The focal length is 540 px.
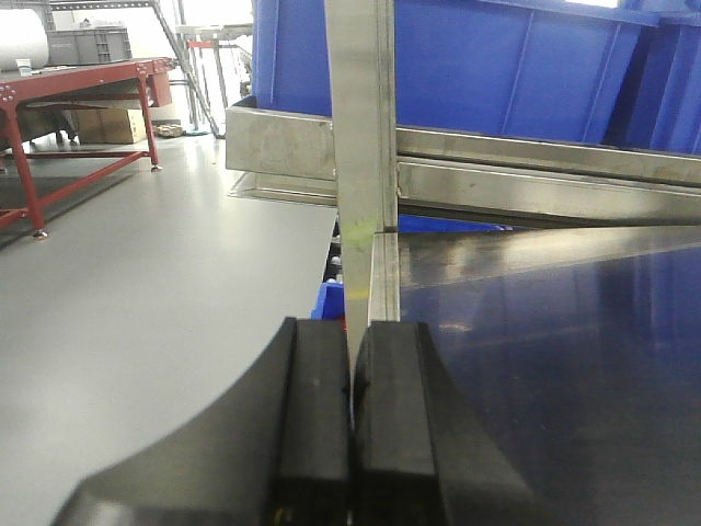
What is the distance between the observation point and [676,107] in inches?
25.30

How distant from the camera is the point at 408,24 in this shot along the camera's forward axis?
0.62 metres

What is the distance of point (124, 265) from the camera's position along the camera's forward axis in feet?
6.22

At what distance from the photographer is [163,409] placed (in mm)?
1437

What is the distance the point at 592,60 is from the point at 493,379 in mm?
466

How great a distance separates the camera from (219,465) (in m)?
0.07

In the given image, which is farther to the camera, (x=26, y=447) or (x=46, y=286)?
(x=46, y=286)

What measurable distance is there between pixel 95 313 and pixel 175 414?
43.6cm

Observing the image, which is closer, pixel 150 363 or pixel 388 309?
pixel 388 309

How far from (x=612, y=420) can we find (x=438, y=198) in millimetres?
309

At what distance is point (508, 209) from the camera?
58.2 cm

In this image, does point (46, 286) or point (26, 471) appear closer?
point (26, 471)

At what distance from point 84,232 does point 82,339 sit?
759 mm

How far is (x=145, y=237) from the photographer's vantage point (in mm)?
2131

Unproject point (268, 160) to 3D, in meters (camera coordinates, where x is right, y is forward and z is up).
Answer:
(-0.079, 0.615, 0.089)

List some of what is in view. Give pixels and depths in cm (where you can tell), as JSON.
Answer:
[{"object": "steel post", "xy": [362, 122], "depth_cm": 54.2}, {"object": "red-framed workbench", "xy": [77, 99]}]

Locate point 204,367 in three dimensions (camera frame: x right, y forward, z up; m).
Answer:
(-0.386, 1.568, -0.374)

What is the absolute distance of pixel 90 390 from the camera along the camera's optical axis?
1454 millimetres
